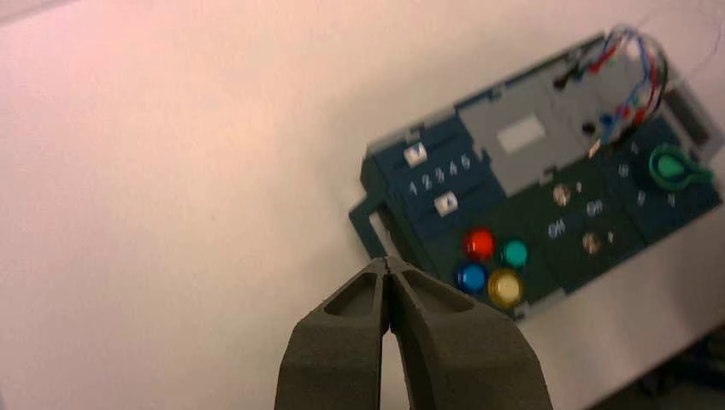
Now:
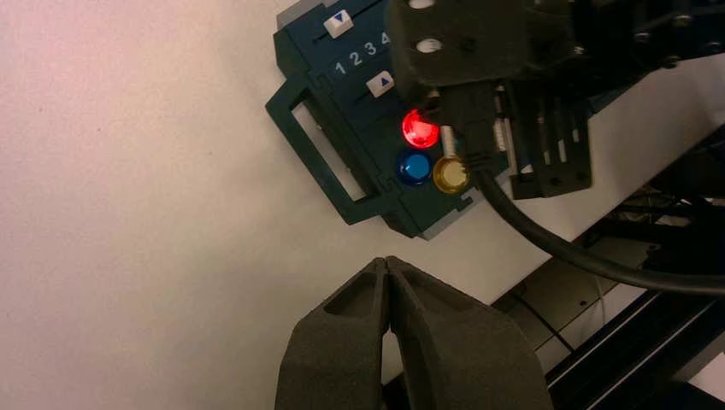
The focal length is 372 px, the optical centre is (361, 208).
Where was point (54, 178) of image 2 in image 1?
[168, 250]
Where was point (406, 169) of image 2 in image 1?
[463, 277]
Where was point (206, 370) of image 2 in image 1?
out of view
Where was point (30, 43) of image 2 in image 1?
[181, 149]
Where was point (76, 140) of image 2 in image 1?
[192, 222]
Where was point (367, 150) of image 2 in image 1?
[429, 258]
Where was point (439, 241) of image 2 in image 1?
hidden
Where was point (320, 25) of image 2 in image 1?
[401, 155]
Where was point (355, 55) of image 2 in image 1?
[426, 178]
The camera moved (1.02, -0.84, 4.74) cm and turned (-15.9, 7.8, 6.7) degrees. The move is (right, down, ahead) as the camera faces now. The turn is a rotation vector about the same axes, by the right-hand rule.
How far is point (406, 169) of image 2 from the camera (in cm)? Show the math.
Same point in image 1: (463, 277)
Lens distortion: small
With the camera's turn undone = (463, 277) rotated by (15.9, -7.8, -6.7) degrees = (410, 163)
Disparity in y = 163 − 169 = -6 px, too small to triangulate
Estimated depth ≈ 30.0 cm
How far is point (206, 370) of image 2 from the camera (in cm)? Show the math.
Same point in image 1: out of view, so can't triangulate
Estimated depth ≈ 37.6 cm
